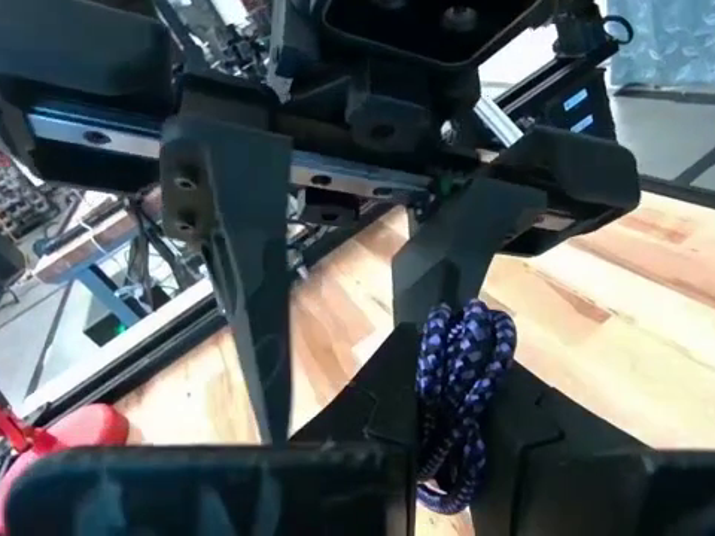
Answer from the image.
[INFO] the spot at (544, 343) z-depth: 0.379 m.
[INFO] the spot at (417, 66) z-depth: 0.139 m.
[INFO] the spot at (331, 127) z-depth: 0.148 m.
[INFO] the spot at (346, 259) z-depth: 0.650 m.
